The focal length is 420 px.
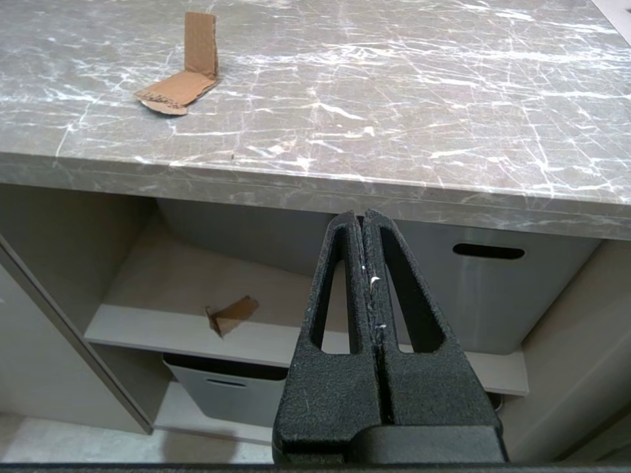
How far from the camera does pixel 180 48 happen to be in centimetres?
47.9

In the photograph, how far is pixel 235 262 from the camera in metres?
0.803

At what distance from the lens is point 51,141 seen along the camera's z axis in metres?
0.355

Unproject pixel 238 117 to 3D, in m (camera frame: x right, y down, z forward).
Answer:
(-0.068, -0.104, 0.375)

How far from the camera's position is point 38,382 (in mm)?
836

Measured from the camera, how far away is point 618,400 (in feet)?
1.731

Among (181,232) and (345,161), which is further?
(181,232)

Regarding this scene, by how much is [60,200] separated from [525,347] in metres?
0.737

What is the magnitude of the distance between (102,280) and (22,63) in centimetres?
38.6

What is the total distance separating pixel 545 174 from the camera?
0.319 m

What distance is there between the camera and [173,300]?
747 mm

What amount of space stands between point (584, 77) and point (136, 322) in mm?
715

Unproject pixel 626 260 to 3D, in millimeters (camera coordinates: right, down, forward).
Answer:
(327, 25, 433)

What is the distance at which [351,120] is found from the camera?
370mm

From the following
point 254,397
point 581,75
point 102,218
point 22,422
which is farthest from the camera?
point 22,422

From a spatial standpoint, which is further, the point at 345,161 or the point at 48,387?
the point at 48,387

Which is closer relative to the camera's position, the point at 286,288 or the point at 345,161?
the point at 345,161

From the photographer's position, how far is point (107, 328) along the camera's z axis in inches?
27.97

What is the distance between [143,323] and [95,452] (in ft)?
1.589

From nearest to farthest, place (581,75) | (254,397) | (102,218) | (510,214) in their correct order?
(510,214), (581,75), (102,218), (254,397)

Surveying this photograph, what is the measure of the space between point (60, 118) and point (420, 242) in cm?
37.8

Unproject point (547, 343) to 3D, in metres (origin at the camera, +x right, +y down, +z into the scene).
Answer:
(0.335, 0.154, 0.599)

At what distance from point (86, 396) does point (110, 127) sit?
0.694 metres
